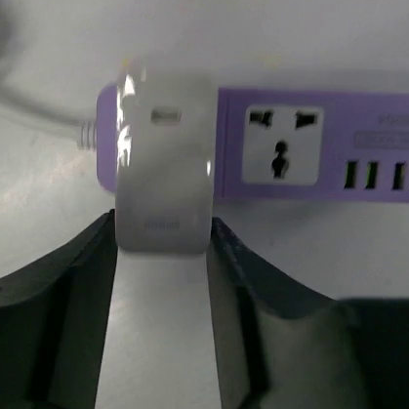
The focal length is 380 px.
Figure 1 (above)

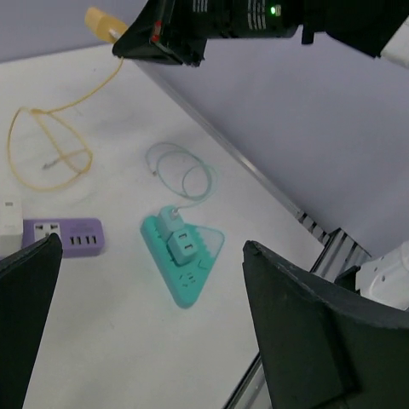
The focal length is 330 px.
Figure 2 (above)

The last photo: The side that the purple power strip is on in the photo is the left.
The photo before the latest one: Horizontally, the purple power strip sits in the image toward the right.
